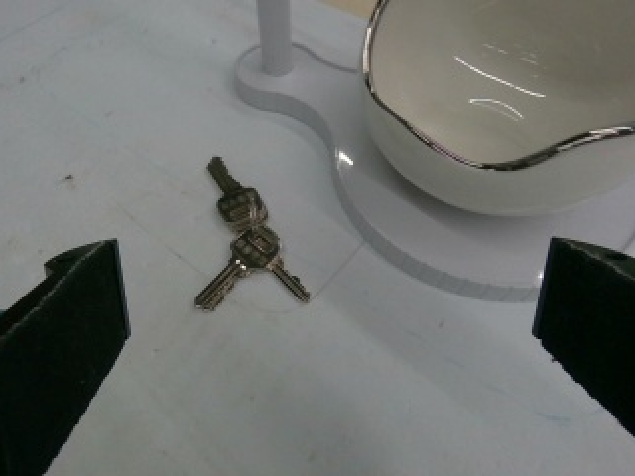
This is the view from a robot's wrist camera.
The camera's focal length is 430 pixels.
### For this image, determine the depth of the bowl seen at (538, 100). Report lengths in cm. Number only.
23.9

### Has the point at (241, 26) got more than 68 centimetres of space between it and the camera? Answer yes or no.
no

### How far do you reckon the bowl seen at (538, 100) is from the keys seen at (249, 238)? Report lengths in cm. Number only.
17.1

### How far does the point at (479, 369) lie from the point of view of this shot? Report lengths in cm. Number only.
19.8

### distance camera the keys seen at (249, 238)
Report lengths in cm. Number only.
22.3

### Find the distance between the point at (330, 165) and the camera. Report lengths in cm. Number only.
25.9

